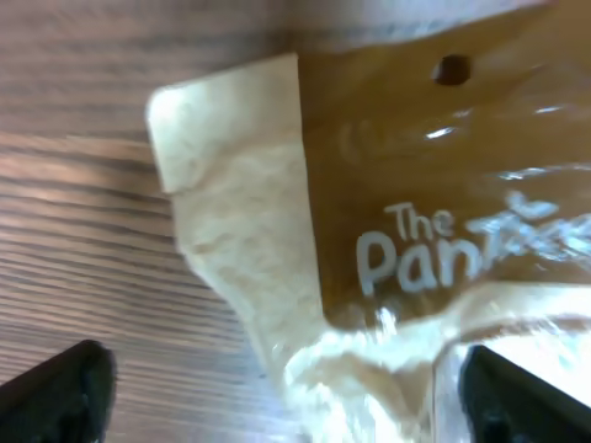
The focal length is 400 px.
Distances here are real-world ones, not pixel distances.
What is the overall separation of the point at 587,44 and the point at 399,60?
0.042 meters

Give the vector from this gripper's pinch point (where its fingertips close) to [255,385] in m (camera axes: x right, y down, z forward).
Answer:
(-0.011, 0.026, 0.051)

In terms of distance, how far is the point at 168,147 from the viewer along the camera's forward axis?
0.112 metres

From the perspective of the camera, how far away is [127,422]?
160 millimetres

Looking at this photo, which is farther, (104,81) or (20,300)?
(20,300)

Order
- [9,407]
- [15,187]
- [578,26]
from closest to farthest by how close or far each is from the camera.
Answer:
[9,407], [578,26], [15,187]

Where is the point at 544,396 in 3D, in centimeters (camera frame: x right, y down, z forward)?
(4.3, 3.0, 6.9)

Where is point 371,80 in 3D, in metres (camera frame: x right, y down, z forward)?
(0.019, -0.035, 0.101)

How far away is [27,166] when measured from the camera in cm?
11.8

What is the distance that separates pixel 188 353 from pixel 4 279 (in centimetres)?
6.9

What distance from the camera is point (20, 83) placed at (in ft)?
0.354

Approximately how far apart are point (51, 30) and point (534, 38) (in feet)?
0.393

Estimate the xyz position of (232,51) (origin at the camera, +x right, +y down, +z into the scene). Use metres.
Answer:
(-0.016, -0.043, 0.101)

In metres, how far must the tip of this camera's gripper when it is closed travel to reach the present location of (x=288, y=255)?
0.028

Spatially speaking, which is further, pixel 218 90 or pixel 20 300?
pixel 20 300

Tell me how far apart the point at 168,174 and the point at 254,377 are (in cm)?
7.9

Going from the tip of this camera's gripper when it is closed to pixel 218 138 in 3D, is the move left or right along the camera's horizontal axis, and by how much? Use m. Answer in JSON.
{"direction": "left", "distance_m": 0.018}

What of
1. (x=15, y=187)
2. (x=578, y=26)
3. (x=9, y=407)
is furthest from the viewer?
(x=15, y=187)

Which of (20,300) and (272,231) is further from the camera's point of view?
(20,300)

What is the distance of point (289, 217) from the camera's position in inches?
4.31

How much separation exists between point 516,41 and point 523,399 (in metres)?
0.078

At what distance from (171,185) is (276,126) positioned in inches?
1.41

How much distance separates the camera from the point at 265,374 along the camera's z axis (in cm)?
14.3

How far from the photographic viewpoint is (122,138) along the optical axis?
0.112 m

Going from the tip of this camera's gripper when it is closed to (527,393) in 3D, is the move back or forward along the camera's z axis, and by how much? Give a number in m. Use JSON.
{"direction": "back", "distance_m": 0.023}

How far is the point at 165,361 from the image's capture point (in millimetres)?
145

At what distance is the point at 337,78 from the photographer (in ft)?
0.334
